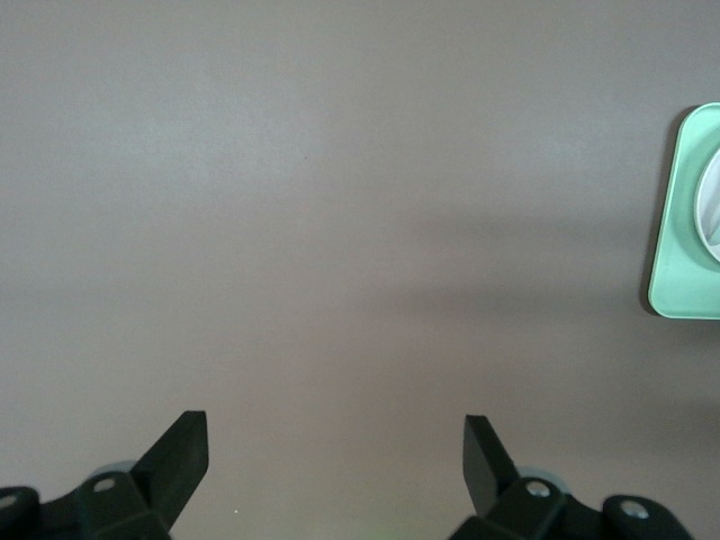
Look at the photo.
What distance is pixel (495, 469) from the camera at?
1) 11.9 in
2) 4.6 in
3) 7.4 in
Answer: 2
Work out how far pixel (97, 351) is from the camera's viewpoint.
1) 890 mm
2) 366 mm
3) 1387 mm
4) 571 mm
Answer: 4
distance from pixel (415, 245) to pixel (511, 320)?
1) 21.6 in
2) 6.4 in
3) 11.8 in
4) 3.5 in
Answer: 2
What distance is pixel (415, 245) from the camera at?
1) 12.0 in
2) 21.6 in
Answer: 2
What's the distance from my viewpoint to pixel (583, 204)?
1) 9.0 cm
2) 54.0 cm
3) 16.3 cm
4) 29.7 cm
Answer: 2
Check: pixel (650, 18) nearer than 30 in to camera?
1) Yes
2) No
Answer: 1
